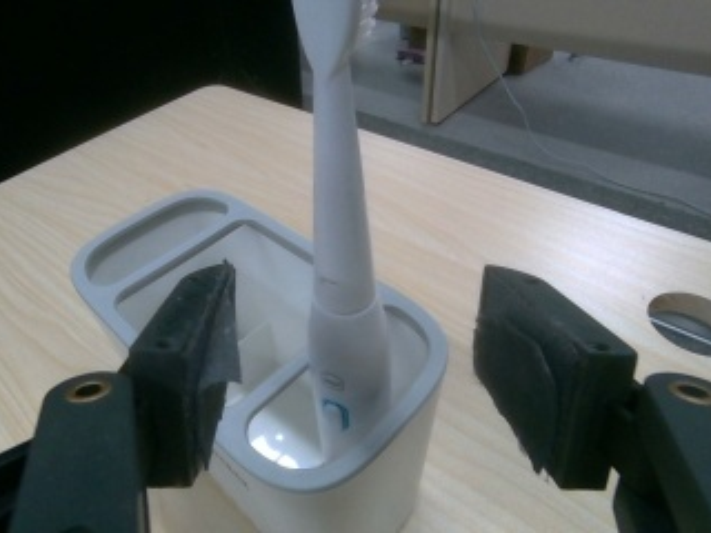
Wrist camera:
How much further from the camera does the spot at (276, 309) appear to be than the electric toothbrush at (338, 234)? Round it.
5 inches
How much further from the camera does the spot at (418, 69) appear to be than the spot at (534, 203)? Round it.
70 inches
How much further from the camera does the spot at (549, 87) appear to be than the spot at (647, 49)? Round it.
27 inches
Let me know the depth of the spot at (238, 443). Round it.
5 inches
